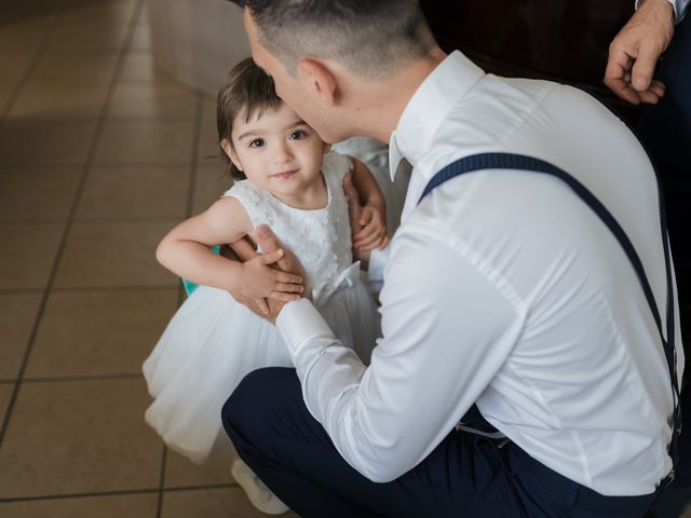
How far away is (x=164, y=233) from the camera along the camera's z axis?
2.72 meters

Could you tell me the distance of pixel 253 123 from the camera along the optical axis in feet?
4.84

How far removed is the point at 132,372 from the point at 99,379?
0.08m

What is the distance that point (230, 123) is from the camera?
4.94 ft

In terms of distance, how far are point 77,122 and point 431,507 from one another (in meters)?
2.67

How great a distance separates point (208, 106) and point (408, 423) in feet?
9.07

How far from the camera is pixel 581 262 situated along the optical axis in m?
0.97

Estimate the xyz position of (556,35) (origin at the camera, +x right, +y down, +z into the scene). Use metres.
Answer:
(0.59, -0.63, 2.25)

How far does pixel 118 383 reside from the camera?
2115 millimetres

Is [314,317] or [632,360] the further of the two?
[314,317]

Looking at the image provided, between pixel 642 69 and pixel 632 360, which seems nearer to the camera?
pixel 632 360

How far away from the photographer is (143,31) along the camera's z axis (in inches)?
172

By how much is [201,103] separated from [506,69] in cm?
168

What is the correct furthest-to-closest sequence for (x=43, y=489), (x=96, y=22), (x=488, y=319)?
(x=96, y=22) → (x=43, y=489) → (x=488, y=319)

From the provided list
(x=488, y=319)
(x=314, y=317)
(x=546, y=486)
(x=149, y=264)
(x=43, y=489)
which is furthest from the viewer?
(x=149, y=264)

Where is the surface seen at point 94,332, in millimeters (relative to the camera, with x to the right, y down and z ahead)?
(-719, 212, 2283)

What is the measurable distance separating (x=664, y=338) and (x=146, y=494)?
1225mm

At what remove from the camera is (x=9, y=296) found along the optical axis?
2414 mm

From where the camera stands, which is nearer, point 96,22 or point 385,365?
point 385,365

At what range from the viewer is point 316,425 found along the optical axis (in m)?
1.34

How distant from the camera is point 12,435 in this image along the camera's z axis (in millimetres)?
1958

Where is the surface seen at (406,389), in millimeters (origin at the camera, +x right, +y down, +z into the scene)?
(80, 170, 1044)

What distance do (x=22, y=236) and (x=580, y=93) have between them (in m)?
2.10
